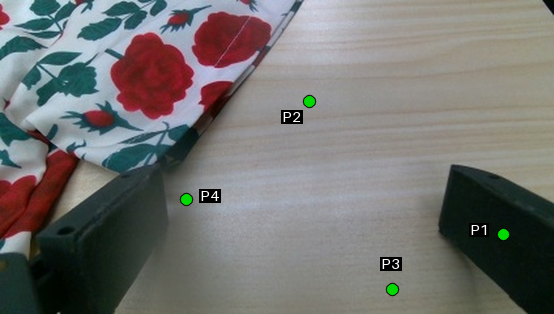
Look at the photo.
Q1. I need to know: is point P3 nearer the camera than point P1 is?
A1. no

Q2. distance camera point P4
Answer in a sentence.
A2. It's 10.1 cm away.

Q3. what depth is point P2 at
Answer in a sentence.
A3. The depth is 12.1 cm.

